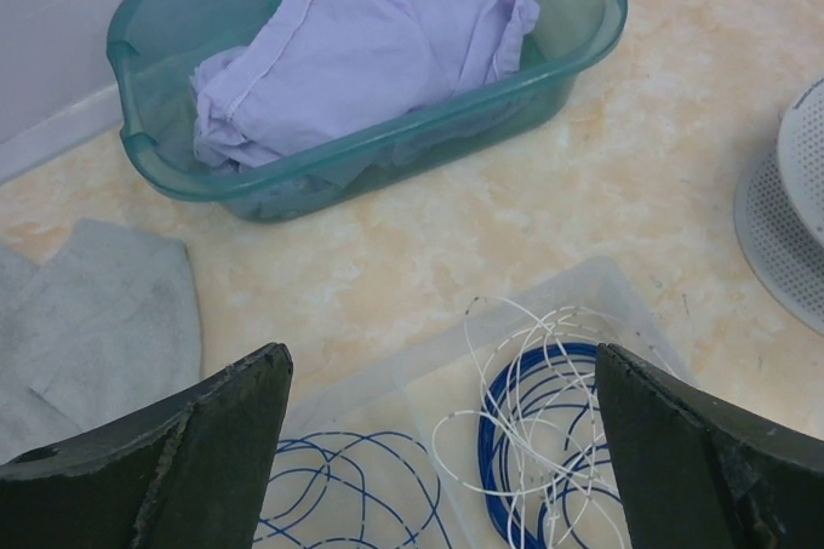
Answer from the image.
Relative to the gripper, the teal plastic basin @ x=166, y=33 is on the left.
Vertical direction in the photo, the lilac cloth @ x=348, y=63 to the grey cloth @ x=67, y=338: down.
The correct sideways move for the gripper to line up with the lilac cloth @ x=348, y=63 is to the left.
